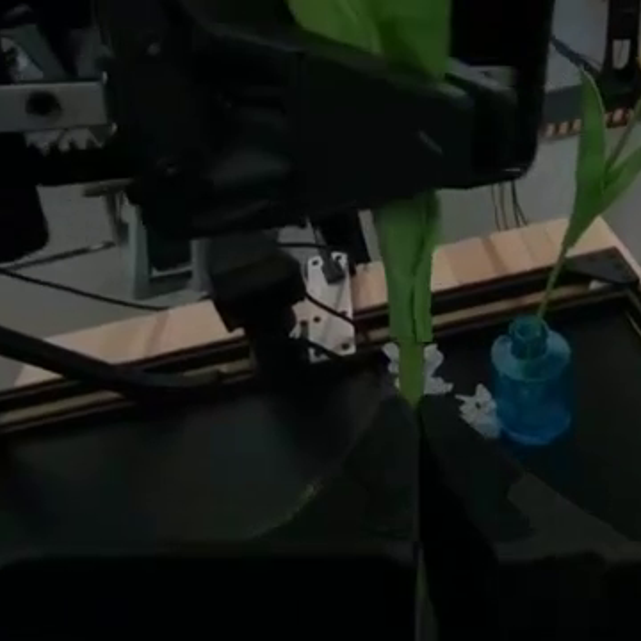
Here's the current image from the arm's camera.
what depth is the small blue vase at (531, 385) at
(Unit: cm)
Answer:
Approximately 45.2 cm.
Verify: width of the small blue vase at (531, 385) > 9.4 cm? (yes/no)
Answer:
no
